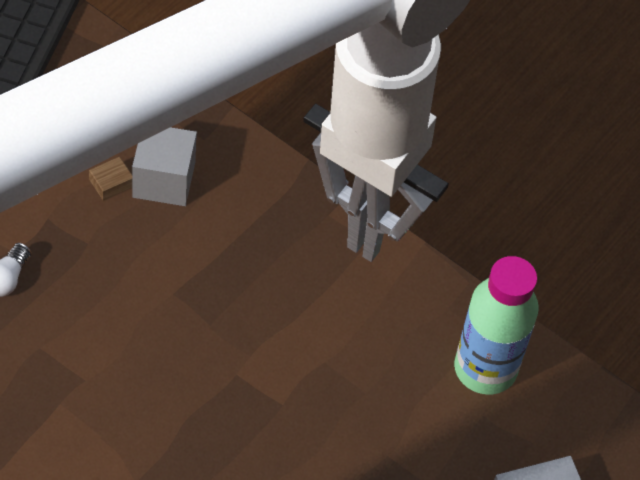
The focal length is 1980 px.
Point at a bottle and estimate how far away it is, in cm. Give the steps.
Position in the image: (498, 327)
Edge pixels: (467, 316), (530, 334)
Apparent size = sqrt((530 - 467)^2 + (334 - 316)^2) = 66 px
Real size: about 4.3 cm
Depth = focal length * real size / apparent size = 1980 * 4.3 / 66 = 129.0 cm
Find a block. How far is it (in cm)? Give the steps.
Position in the image: (111, 178)
Edge pixels: (94, 186), (128, 170)
Apparent size = sqrt((128 - 94)^2 + (186 - 170)^2) = 38 px
Real size: about 2.7 cm
Depth = focal length * real size / apparent size = 1980 * 2.7 / 38 = 140.7 cm
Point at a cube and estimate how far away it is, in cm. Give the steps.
Position in the image: (164, 167)
Edge pixels: (134, 159), (193, 169)
Apparent size = sqrt((193 - 134)^2 + (169 - 159)^2) = 60 px
Real size: about 4.3 cm
Depth = focal length * real size / apparent size = 1980 * 4.3 / 60 = 141.9 cm
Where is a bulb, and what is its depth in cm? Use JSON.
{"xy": [12, 268], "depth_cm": 137.2}
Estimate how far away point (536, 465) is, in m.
1.319
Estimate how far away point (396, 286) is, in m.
1.411
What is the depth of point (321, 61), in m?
2.519
